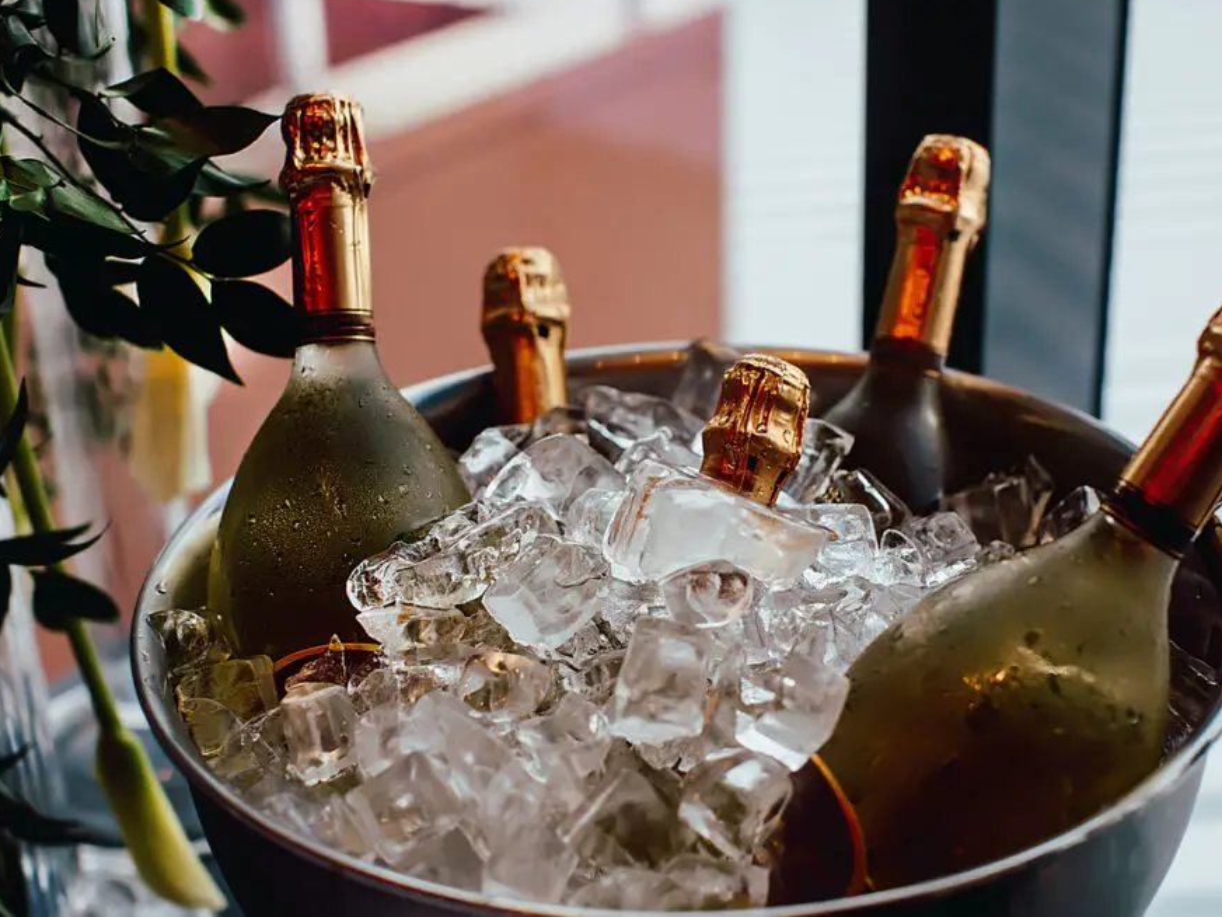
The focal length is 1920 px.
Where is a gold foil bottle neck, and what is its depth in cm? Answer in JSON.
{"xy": [526, 331], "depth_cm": 76.8}
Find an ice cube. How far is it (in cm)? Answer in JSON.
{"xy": [704, 532], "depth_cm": 61.6}
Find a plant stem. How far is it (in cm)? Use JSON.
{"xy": [44, 520], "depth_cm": 76.5}
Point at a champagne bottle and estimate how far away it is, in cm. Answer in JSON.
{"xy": [1062, 624], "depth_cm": 62.7}
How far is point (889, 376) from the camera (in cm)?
76.6
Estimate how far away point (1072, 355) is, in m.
1.036
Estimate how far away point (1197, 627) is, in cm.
66.2
